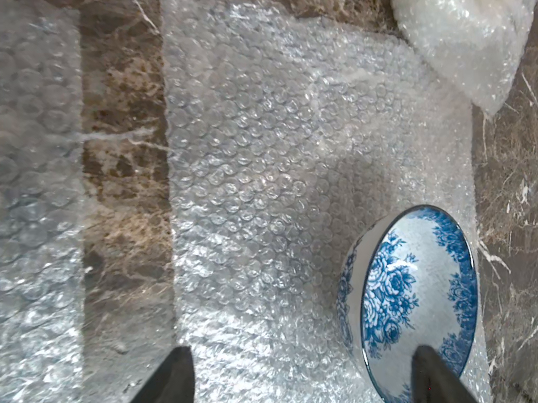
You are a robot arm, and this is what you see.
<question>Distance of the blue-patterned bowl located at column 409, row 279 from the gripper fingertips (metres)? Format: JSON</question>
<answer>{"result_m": 0.171}</answer>
